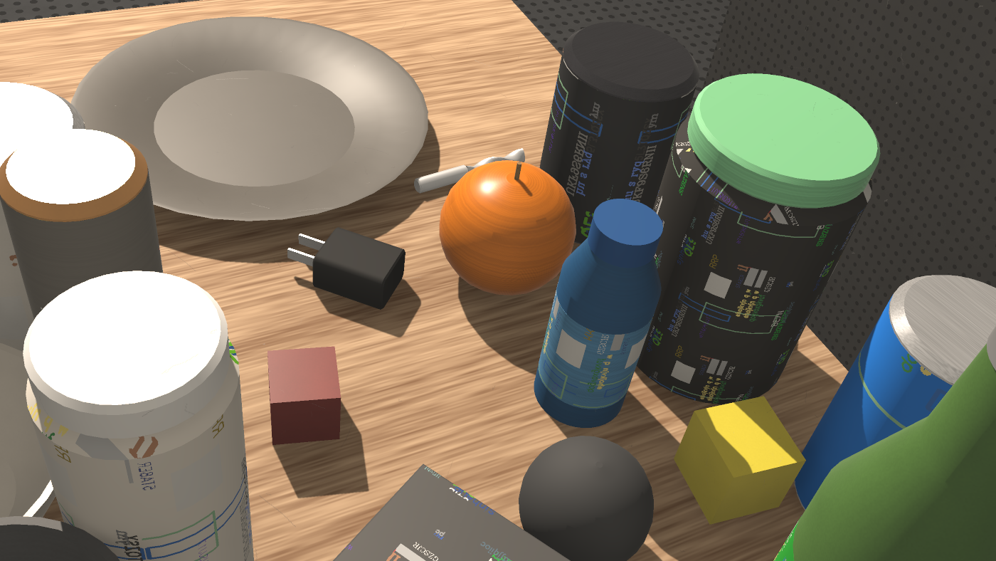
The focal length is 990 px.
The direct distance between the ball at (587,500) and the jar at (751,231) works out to 0.133 metres.
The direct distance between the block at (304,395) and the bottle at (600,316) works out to 0.135 metres.
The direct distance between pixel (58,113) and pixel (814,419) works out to 0.388 metres.
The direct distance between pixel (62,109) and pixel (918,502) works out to 0.370 metres.
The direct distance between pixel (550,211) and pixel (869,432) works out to 0.185 metres.
